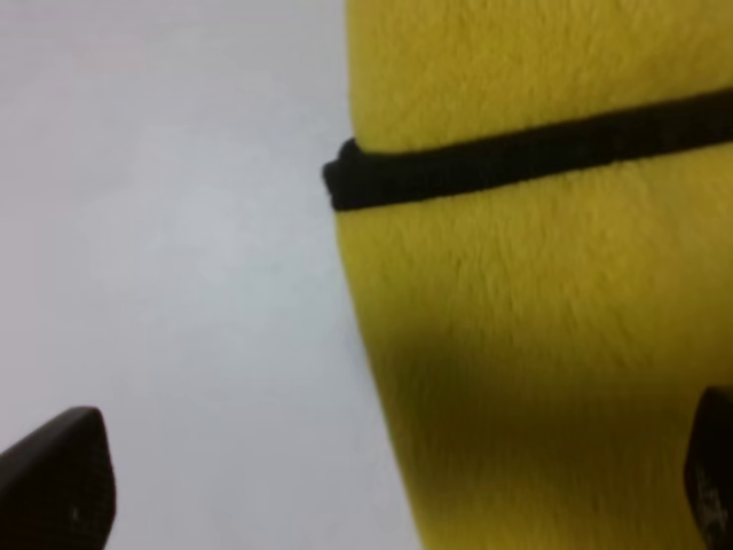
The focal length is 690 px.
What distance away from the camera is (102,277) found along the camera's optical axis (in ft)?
0.67

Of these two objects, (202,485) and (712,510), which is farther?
(202,485)

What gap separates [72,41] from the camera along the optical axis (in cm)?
19.9

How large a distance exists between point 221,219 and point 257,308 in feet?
0.09

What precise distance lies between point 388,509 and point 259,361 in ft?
0.18

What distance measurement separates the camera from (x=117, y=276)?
8.02 inches

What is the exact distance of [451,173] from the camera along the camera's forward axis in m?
0.16

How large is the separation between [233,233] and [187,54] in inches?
1.97

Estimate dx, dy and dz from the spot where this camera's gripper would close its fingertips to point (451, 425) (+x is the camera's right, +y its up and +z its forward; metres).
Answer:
(0.016, -0.005, 0.046)

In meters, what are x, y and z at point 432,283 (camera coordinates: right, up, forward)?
(0.014, -0.001, 0.166)

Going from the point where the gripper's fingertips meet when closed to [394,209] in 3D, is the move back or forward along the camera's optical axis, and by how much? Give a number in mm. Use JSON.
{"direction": "forward", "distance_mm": 44}

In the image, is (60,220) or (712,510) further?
(60,220)

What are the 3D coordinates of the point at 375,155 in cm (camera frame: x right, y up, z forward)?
(0.1, 3.0, 17.0)

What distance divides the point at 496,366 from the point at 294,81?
90 millimetres

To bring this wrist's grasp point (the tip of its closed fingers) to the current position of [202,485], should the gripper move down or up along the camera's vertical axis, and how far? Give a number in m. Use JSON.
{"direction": "down", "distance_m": 0.031}

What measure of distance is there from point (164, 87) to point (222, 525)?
0.13 metres

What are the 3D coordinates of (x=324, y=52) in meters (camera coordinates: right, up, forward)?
(-0.012, 0.059, 0.181)

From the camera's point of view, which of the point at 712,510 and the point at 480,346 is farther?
the point at 480,346

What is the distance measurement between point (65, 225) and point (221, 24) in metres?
0.07

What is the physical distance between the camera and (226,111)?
191 mm

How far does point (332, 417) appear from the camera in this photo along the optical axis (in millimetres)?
196

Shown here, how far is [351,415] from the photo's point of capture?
0.20 m

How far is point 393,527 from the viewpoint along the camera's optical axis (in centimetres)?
19.6

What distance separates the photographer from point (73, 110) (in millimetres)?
203

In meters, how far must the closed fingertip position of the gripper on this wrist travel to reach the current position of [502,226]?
0.06
